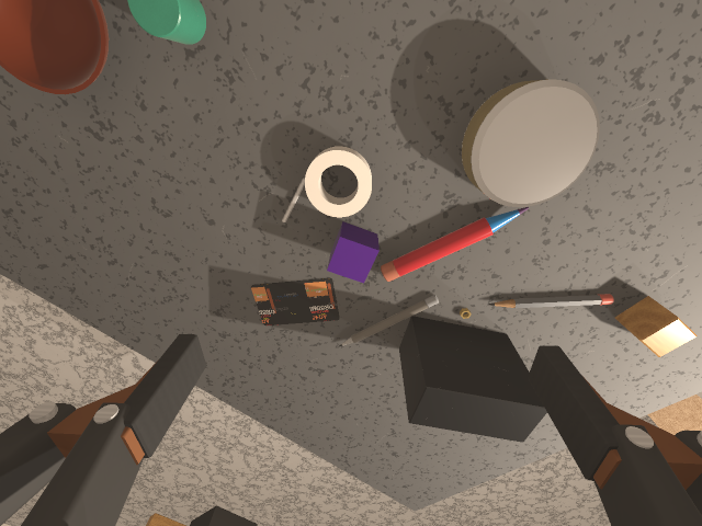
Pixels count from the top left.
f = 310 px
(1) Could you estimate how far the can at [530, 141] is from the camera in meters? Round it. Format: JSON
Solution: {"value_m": 0.21}
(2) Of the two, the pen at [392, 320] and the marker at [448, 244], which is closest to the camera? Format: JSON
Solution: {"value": "marker"}
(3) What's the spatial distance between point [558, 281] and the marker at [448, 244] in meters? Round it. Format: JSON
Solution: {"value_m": 0.13}
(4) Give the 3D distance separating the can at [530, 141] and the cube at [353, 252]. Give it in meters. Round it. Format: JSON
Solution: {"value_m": 0.15}
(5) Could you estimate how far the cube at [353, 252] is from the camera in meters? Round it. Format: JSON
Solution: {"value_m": 0.26}
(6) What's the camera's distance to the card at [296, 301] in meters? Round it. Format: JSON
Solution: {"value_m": 0.33}
